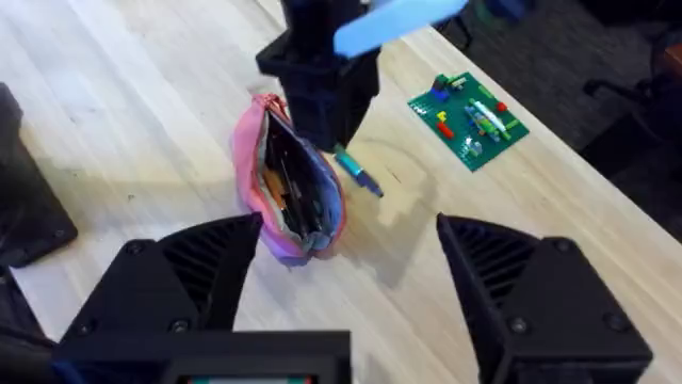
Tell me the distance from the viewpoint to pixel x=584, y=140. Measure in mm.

1992 mm.

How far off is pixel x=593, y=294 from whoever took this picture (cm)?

11.6 cm.

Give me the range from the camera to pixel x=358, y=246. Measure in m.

0.517 m.

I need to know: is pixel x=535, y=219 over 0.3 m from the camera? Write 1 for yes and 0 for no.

1

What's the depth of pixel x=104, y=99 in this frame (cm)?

54.8 cm.

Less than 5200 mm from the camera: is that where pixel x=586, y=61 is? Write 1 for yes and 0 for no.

1

